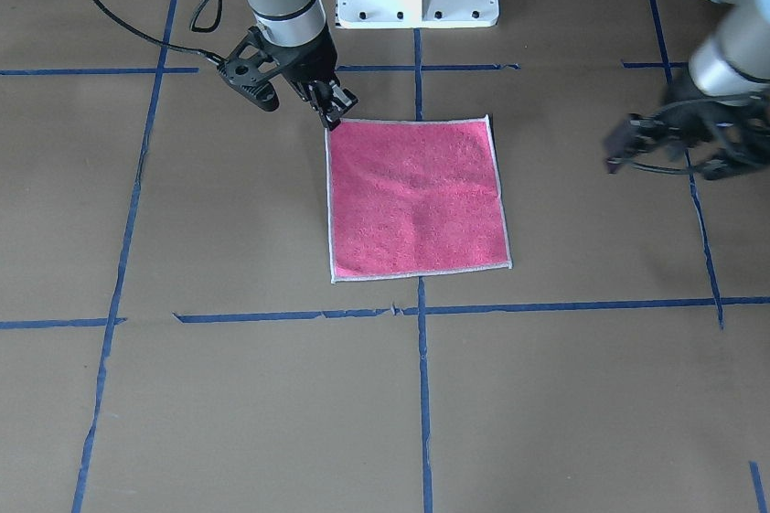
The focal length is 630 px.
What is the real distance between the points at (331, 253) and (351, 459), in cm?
26.8
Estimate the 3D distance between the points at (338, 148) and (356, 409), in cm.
36.5
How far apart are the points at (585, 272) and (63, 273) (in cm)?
70.0
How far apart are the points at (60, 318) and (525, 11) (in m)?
0.82
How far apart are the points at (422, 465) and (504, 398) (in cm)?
12.8
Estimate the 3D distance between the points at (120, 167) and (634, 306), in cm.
74.9
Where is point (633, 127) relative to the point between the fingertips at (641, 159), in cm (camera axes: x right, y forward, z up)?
-3.9, -10.9, 2.2
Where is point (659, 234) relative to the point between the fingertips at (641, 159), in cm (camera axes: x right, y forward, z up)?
5.5, 10.2, -9.4
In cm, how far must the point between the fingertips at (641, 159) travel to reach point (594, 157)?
15.8
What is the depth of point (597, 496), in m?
0.75
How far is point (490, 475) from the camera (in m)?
0.75
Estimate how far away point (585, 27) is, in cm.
104.8
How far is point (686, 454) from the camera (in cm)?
77.6
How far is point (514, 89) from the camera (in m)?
0.99
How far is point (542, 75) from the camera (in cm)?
100.5
